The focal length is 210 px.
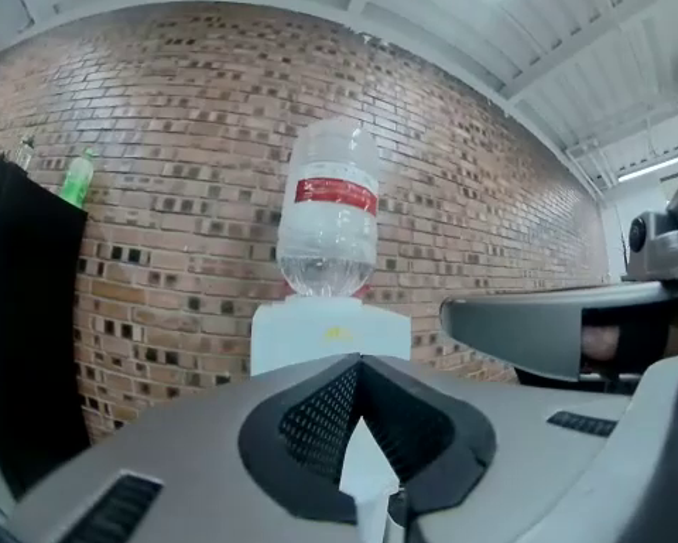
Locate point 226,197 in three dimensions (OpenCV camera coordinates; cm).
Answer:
(-39.1, -24.3, 67.0)

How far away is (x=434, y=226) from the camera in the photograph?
883 mm

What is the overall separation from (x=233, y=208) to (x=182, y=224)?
0.586ft

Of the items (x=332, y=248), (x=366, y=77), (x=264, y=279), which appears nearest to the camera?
(x=332, y=248)

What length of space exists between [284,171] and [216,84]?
589mm

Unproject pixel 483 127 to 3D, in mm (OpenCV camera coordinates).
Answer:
(1081, -1065, 1159)

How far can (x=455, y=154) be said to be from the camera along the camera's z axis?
1.00 meters

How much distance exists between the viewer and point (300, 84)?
2.601 feet

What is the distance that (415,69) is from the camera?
1.05m

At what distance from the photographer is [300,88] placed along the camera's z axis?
2.594 ft

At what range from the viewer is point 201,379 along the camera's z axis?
1.927 feet

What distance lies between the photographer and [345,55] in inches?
35.26

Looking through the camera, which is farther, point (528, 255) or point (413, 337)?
point (528, 255)

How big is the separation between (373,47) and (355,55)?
0.850ft

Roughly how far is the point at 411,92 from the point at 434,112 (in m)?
0.19

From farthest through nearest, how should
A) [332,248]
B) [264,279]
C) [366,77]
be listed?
[366,77], [264,279], [332,248]

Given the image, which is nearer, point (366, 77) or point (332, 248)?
point (332, 248)

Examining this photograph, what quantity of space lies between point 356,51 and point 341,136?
1.13 meters

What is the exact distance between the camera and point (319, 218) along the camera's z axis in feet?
1.44

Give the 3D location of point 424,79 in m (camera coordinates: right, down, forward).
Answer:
(0.568, -1.325, 1.049)

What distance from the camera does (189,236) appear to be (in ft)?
2.06

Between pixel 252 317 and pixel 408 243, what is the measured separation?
0.64m
